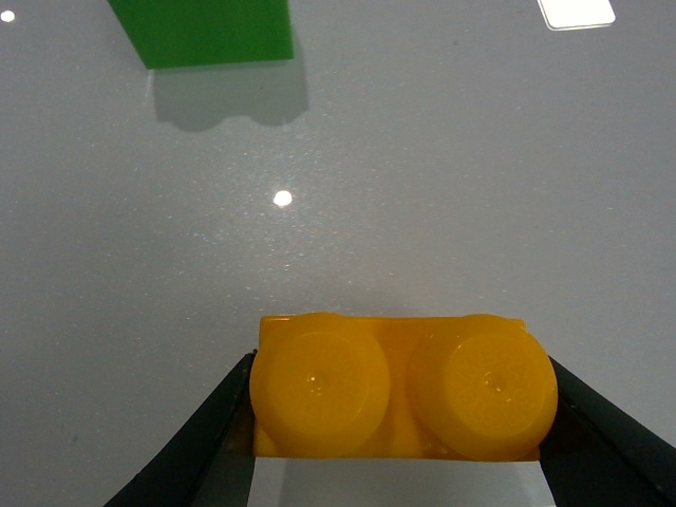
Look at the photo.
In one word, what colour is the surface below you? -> Grey
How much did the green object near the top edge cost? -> I can't tell from the photo.
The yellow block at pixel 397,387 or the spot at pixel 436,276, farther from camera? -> spot at pixel 436,276
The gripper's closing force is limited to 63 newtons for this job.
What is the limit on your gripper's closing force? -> 63 newtons
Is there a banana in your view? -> No, there isn't.
